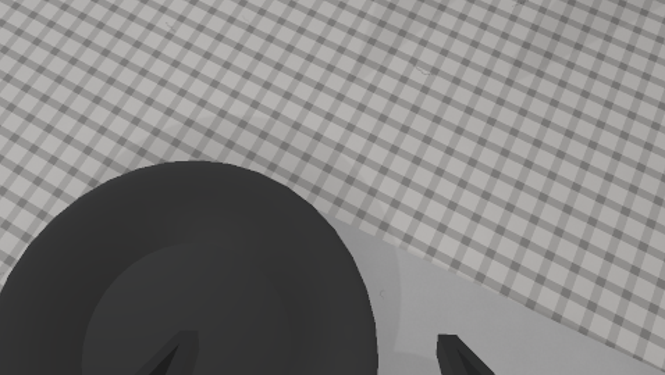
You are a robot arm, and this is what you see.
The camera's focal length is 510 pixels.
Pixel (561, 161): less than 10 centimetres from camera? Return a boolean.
False

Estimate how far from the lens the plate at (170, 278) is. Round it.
About 21 centimetres.

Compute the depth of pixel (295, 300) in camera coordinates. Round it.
About 21 centimetres.

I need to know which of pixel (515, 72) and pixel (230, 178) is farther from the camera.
Pixel (515, 72).

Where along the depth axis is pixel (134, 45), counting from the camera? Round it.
About 24 centimetres.

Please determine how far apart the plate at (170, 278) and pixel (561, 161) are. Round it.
About 18 centimetres.

